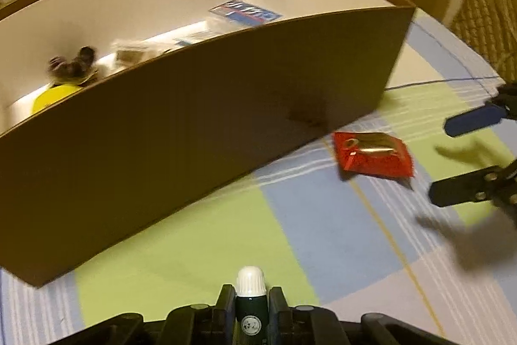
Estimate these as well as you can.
Prompt: Do you know how wide the white cap at (251,278) is?
Response: About 1.3 cm.

Prompt: Let me check the distance from the red snack packet at (380,154) to the white cap at (251,278).
Response: About 14.5 cm.

Prompt: In terms of distance to the camera, which is greater: the brown box at (46,189) or the red snack packet at (380,154)?
Response: The red snack packet.

Prompt: Checking: how far is the white cap at (251,278) from my camera right now?
Response: About 14.8 cm.

